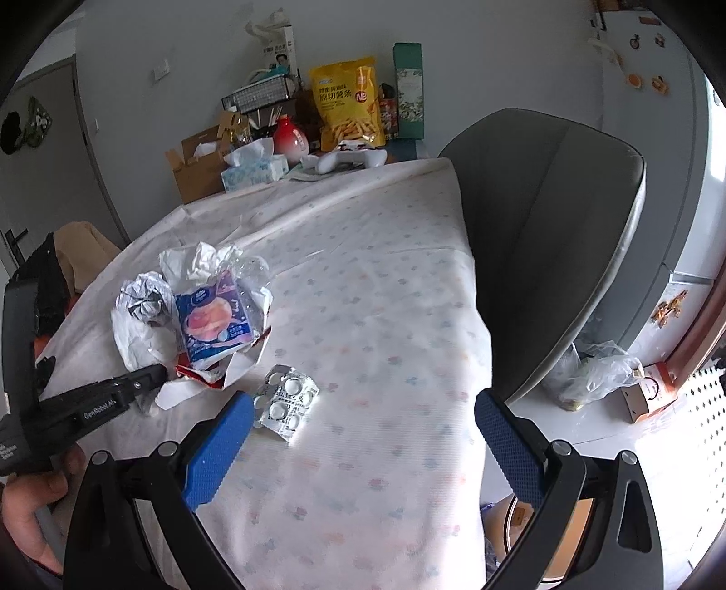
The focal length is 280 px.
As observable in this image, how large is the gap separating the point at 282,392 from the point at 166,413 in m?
0.121

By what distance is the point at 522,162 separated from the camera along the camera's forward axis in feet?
1.308

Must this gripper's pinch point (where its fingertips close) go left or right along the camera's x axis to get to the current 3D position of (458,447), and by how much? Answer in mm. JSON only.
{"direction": "right", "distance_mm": 56}

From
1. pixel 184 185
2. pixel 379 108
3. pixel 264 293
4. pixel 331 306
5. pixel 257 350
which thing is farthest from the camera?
pixel 379 108

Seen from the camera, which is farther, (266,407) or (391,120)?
(391,120)

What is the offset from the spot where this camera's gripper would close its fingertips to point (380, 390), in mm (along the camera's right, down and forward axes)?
(11, 16, 50)

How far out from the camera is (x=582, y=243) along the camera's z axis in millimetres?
263

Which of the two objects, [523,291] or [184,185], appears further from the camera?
[184,185]

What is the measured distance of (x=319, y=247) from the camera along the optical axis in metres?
0.318

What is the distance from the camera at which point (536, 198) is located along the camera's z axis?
0.391m

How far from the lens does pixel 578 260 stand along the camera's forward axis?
0.266m

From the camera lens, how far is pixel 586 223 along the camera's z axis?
258 millimetres

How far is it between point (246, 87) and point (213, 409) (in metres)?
0.981

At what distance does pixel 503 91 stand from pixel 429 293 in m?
0.937

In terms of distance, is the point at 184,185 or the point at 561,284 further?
the point at 184,185

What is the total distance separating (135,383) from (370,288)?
8.73 inches

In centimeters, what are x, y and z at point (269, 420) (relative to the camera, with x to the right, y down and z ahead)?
(-5.5, 6.4, 14.9)

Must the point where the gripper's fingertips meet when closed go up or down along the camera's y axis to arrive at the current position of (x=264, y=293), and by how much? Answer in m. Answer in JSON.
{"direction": "up", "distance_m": 0.051}

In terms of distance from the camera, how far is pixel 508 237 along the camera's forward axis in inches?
18.19

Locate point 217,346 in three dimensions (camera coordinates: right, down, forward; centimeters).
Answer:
(-10.4, 2.5, 17.7)

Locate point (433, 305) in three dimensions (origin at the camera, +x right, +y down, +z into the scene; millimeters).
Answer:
(59, -5, 231)

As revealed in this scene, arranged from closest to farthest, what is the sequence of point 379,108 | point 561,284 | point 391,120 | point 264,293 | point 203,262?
point 264,293
point 203,262
point 561,284
point 379,108
point 391,120

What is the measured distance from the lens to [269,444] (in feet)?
0.519

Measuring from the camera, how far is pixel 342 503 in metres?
0.128

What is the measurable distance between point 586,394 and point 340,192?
0.958 m

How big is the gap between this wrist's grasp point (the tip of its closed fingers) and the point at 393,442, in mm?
51

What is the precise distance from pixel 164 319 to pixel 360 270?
0.718 ft
